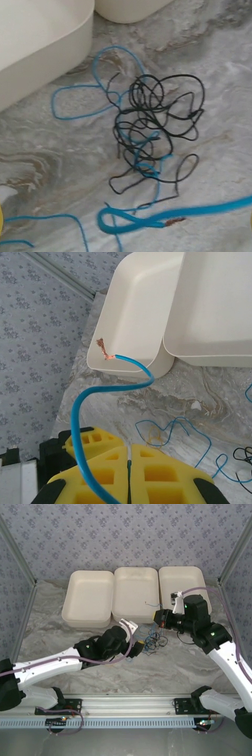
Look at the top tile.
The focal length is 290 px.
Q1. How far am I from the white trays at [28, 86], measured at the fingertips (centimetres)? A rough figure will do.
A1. 25 centimeters

